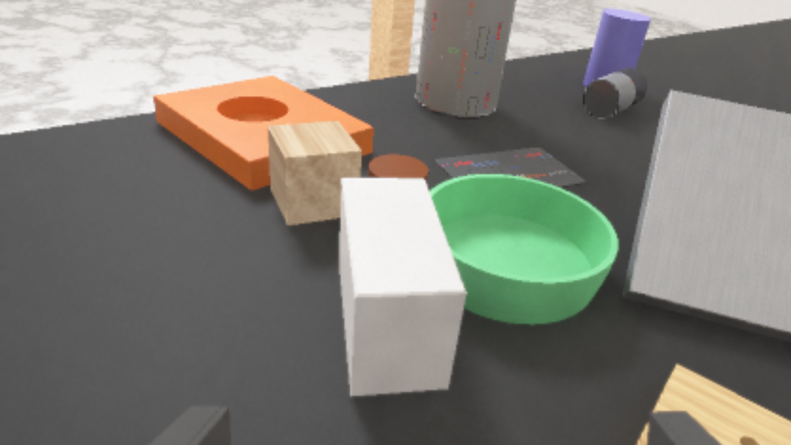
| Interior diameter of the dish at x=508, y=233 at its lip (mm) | 87 |
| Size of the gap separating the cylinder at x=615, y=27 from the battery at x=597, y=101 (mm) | 14 |
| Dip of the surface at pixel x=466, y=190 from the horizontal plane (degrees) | 84 |
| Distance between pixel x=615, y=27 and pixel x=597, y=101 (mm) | 88 |
